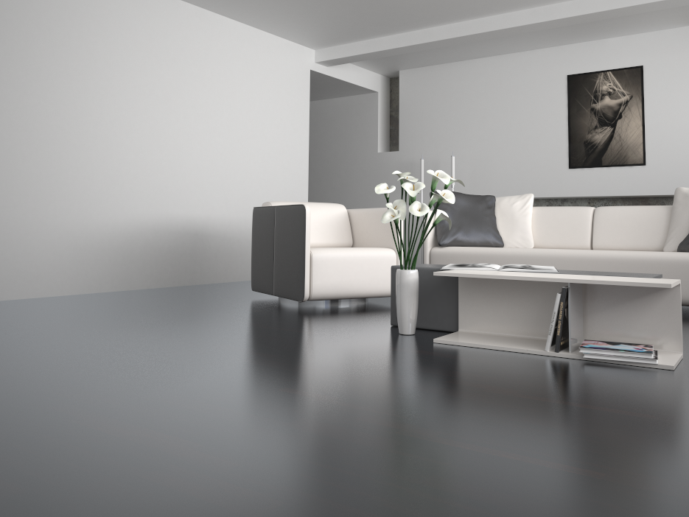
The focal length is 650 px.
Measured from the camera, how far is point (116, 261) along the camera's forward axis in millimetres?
5116

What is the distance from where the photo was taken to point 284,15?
5860 mm

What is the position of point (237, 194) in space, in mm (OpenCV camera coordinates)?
(-1018, -614, 6152)

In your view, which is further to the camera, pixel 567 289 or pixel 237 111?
pixel 237 111

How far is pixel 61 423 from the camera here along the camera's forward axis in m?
1.72

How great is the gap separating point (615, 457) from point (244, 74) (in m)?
5.37

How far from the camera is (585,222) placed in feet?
16.2

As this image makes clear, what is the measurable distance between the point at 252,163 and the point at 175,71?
1.23 meters

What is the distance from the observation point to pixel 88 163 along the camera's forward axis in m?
4.86

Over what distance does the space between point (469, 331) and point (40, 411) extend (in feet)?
6.48

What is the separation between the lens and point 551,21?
553cm

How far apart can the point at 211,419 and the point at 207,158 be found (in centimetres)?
435

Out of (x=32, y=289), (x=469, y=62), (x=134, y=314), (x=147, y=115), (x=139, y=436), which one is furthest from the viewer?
(x=469, y=62)

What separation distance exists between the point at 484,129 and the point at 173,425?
20.5 ft

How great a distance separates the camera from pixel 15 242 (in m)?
4.45

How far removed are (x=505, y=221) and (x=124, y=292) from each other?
3024 millimetres

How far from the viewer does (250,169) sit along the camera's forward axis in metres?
6.28

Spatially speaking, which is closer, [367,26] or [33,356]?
[33,356]

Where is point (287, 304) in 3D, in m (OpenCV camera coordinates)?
(-0.38, 0.30, 4.40)

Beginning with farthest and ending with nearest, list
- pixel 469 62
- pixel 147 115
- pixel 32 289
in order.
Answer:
pixel 469 62 → pixel 147 115 → pixel 32 289

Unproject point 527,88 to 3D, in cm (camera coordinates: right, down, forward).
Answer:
(202, -186, 699)

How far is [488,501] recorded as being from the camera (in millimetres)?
1278
